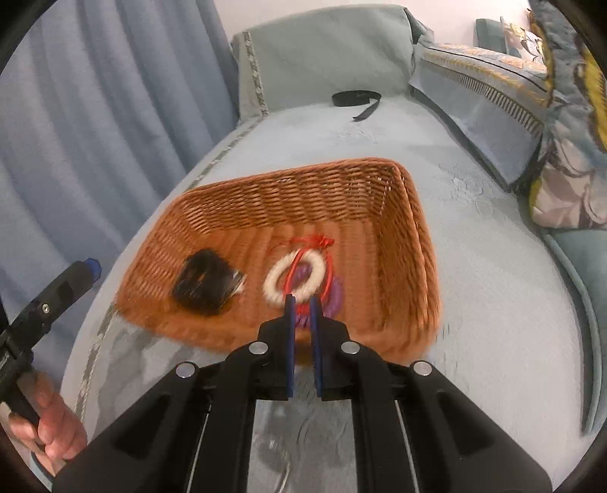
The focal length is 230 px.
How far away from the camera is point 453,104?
0.41 meters

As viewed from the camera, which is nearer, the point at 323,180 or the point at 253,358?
the point at 253,358

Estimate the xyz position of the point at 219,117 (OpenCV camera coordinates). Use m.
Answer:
(-0.360, -0.556, 0.851)

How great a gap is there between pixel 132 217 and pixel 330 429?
69.3cm

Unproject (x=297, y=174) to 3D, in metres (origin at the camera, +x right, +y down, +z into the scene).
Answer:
(-0.005, -0.078, 0.244)

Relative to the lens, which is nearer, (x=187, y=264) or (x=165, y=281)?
(x=187, y=264)

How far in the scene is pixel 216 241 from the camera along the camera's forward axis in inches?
11.20

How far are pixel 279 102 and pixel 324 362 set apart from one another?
3.363ft

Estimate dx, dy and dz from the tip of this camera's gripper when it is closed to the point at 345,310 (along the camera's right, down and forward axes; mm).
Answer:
(33, 14, 50)

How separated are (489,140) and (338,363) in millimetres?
452

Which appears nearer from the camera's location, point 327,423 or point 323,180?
point 327,423

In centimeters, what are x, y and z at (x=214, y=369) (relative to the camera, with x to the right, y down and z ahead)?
(-3.1, 4.4, 7.0)

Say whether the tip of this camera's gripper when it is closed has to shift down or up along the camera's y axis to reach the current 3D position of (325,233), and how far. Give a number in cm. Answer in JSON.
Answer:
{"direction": "up", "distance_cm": 5.1}

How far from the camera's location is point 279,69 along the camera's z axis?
2.533 ft

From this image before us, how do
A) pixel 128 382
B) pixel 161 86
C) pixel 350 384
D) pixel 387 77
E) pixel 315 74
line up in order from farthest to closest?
1. pixel 315 74
2. pixel 387 77
3. pixel 161 86
4. pixel 128 382
5. pixel 350 384

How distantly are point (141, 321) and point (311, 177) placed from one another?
0.720 feet

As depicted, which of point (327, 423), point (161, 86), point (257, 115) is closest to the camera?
point (327, 423)

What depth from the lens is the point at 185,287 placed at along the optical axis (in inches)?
7.21

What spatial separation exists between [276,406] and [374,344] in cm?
9.9

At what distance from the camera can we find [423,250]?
136mm

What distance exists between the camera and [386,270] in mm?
190

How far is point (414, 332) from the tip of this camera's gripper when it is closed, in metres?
0.06

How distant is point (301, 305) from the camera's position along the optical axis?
17.3cm

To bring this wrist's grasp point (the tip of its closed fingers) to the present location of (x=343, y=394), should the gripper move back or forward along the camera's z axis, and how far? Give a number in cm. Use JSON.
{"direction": "back", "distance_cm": 6.4}

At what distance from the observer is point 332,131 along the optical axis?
19.76 inches

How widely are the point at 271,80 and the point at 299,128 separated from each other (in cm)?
46.4

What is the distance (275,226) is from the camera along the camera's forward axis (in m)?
0.28
